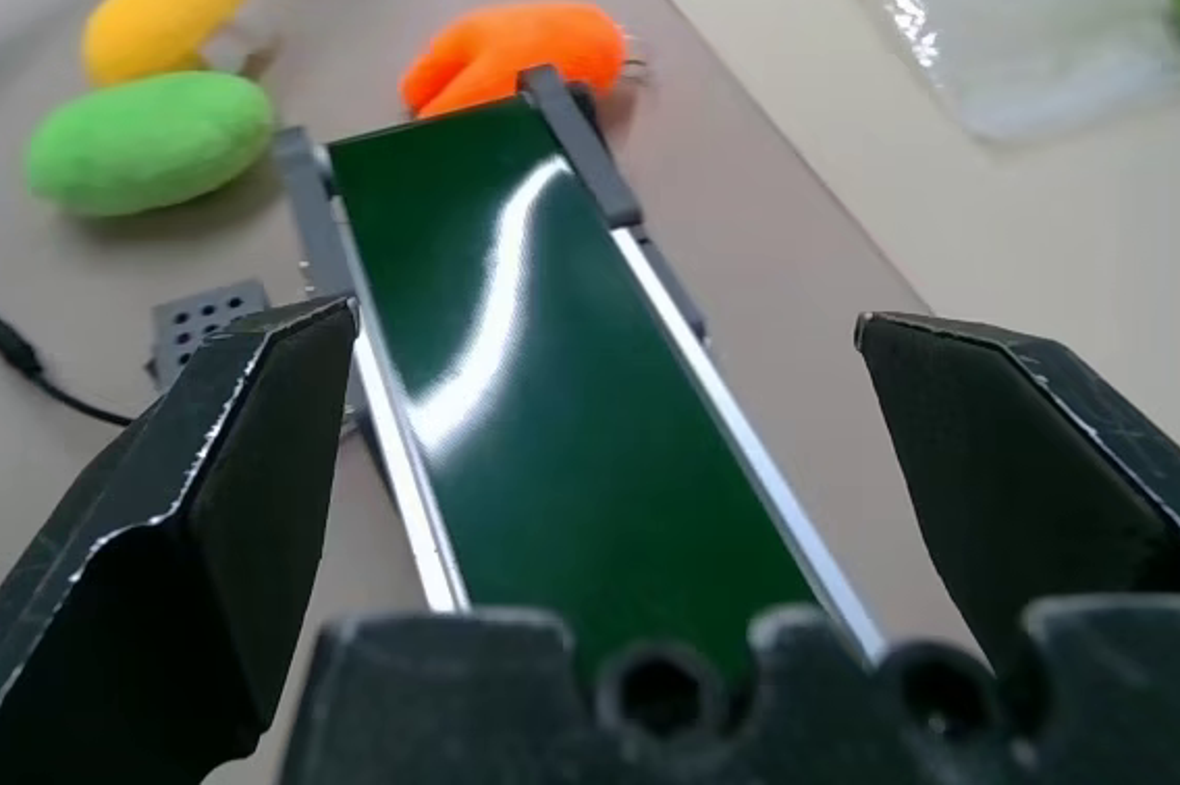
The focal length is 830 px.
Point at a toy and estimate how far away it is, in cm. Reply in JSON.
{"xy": [167, 19], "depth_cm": 40.5}
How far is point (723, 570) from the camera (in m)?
0.202
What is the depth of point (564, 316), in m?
0.252
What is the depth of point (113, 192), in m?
0.339
